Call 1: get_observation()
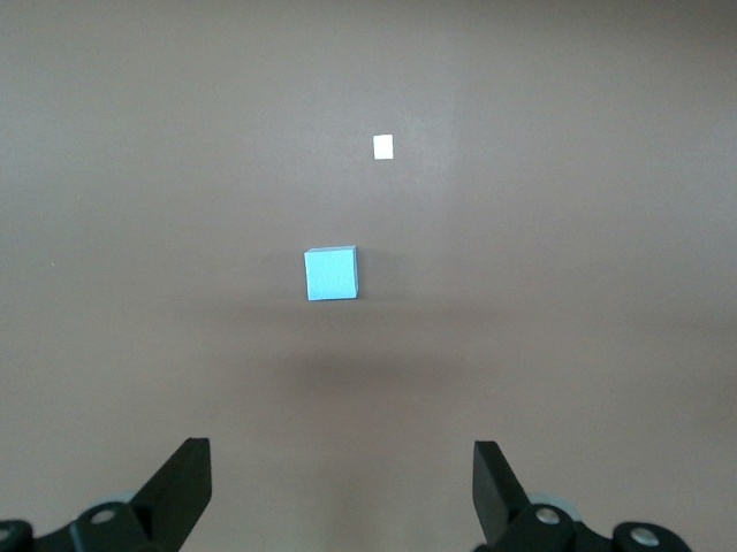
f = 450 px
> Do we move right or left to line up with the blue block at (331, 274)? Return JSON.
{"estimate": "left"}
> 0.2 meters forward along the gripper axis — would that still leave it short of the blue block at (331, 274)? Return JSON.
{"estimate": true}
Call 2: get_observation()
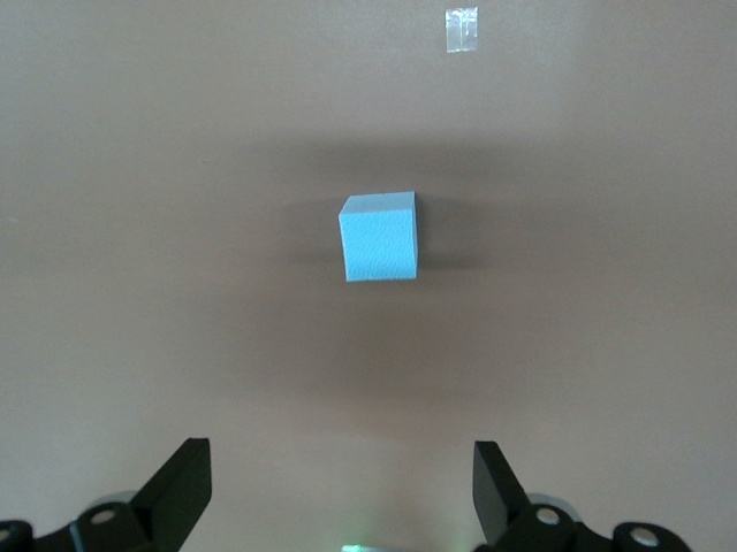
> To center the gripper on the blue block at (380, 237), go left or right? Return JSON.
{"estimate": "right"}
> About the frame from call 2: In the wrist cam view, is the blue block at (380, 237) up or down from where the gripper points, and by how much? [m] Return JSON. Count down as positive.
{"down_m": -0.080}
